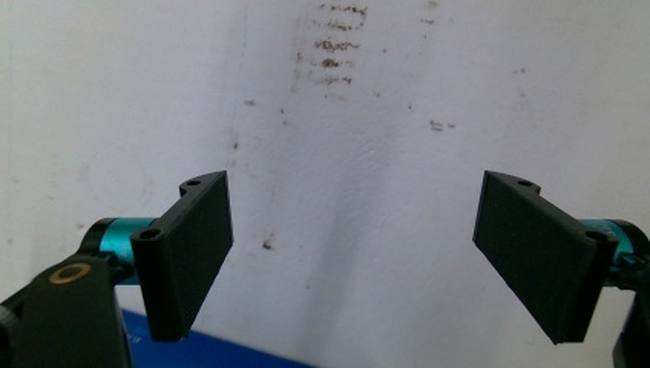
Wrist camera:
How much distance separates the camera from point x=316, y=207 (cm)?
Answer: Around 23.4 cm
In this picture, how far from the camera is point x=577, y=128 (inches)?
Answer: Around 8.0 in
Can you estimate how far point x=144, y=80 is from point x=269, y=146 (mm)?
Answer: Around 105 mm
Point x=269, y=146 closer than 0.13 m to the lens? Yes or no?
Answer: No
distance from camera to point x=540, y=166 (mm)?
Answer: Around 210 mm
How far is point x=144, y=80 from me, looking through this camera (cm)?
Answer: Around 24.1 cm
